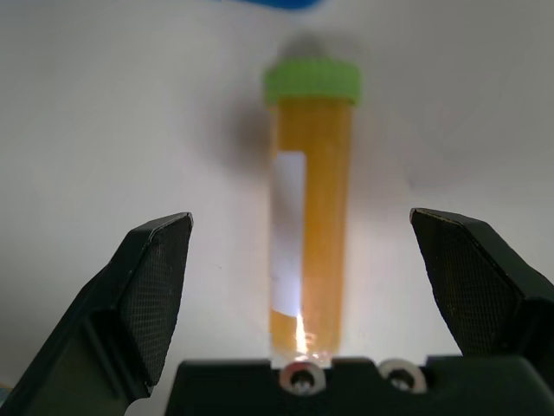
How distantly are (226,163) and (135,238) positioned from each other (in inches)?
2.97

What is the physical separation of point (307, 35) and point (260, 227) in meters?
0.08

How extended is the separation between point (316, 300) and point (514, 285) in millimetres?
72

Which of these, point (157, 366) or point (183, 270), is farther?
point (183, 270)

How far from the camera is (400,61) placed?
12.8 centimetres

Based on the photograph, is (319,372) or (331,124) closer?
(319,372)

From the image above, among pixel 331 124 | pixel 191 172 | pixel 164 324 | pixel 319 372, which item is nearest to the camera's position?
pixel 319 372

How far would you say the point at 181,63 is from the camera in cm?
14.3

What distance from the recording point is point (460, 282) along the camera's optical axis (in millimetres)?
78

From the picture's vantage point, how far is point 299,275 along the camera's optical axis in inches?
4.88

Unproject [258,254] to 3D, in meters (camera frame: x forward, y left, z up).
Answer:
(0.149, 0.006, -0.020)

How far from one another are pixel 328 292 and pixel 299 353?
0.03 metres

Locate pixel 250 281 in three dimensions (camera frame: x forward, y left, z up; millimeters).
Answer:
(151, 10, -32)

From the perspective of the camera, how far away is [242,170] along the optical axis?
0.477 feet

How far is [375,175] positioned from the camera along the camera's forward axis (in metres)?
0.13

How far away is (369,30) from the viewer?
0.420ft

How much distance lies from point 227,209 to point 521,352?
0.11 m

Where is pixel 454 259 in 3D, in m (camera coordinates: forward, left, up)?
(0.081, -0.043, -0.012)

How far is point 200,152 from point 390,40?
0.09m

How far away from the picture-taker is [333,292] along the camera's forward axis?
0.419ft

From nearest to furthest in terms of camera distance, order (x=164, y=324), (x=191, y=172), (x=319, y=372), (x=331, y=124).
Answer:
(x=319, y=372) < (x=164, y=324) < (x=331, y=124) < (x=191, y=172)

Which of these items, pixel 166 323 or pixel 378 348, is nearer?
pixel 166 323

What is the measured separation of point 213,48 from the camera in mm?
139
